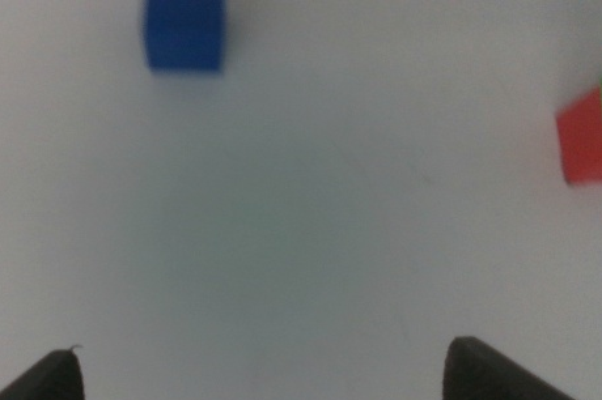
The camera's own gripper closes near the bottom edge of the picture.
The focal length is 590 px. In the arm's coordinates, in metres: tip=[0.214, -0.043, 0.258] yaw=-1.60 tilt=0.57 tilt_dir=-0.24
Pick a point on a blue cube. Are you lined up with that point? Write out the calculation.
Blue cube: pixel (183, 21)
Where the gripper would land: (203, 363)
Gap right in the picture ≈ -0.010 m
Gap up in the picture ≈ 0.198 m
Picture right, in the arm's axes = (cos(yaw), sin(yaw)) = (cos(-1.60), sin(-1.60)) = (-0.029, -1.000)
Picture up, in the arm's axes = (-sin(yaw), cos(yaw)) = (1.000, -0.029)
Move = gap right · picture right + gap up · picture up = -0.010 · (-0.029, -1.000) + 0.198 · (1.000, -0.029) = (0.198, 0.004) m
Goal = tip + move = (0.214, -0.043) + (0.198, 0.004) = (0.412, -0.039) m
Distance to move = √(0.198² + 0.004²) = 0.198 m
Lined up (within 0.02 m)? 0.198 ≥ 0.02, so no
